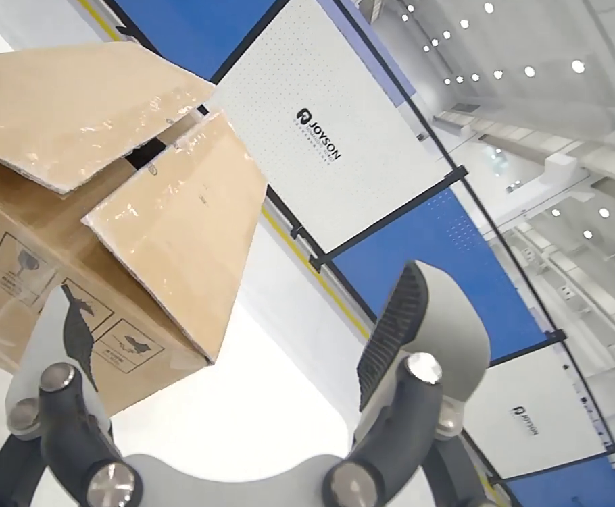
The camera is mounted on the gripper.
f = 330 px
viewer distance to the spot at <576, 192> = 17.9 ft.
depth reading for the spot at <352, 358> = 7.5 ft.
the spot at <432, 140> distance to camera = 7.5 ft.
